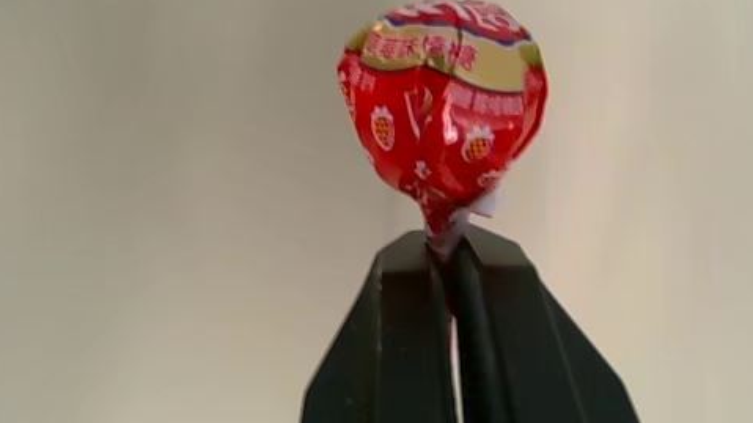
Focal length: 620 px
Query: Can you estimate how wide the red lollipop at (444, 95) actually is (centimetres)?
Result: Approximately 2.8 centimeters.
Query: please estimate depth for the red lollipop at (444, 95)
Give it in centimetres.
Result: Approximately 8.1 centimeters.
